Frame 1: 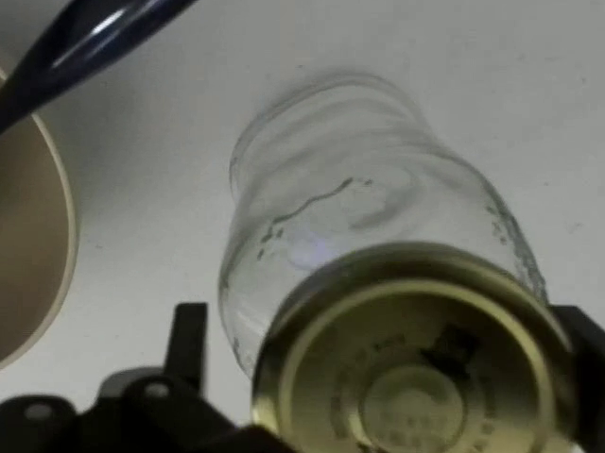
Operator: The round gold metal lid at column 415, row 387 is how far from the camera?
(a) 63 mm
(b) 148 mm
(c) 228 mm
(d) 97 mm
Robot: b
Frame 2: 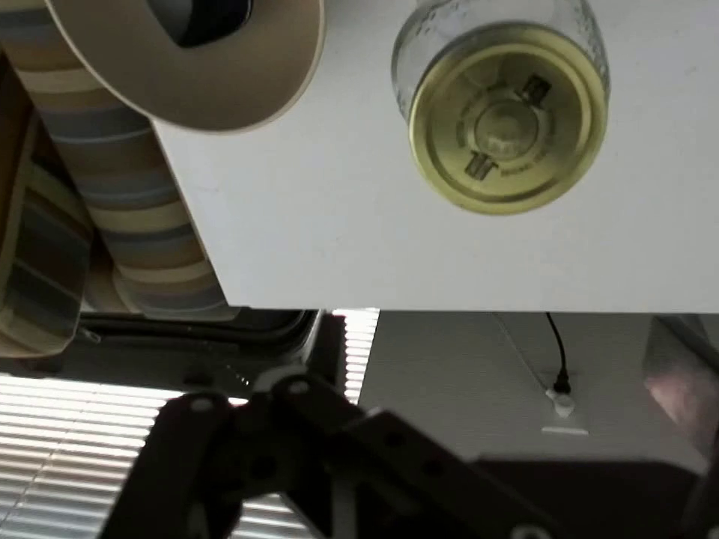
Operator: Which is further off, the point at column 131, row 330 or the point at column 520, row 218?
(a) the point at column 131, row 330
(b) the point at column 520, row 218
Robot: a
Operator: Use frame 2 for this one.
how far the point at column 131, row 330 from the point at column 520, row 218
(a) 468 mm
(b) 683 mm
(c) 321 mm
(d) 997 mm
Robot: b
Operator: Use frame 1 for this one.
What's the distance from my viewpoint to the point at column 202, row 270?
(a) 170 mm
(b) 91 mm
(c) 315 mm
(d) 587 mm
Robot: c
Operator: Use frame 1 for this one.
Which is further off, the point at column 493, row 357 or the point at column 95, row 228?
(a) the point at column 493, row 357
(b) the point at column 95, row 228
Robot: b
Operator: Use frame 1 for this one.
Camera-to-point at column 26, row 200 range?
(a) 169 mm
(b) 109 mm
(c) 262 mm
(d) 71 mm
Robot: c
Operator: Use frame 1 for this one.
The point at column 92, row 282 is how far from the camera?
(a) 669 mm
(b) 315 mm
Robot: b
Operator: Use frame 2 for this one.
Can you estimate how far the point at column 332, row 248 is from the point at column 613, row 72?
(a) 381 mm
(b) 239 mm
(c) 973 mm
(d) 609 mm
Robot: b
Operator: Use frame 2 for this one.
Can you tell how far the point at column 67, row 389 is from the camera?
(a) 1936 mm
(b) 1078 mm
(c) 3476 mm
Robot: b
